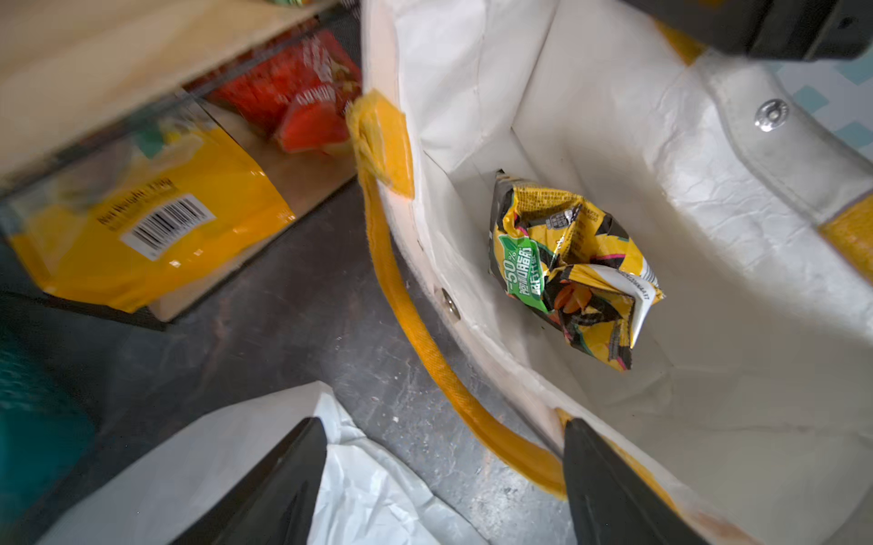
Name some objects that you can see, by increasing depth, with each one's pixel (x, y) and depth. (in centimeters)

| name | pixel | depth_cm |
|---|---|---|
| yellow snack pouch | [147, 215] | 18.8 |
| red snack bag | [314, 118] | 19.7 |
| yellow snack pouch | [555, 252] | 22.0 |
| white plastic bag | [366, 494] | 23.6 |
| red snack bag | [261, 95] | 24.5 |

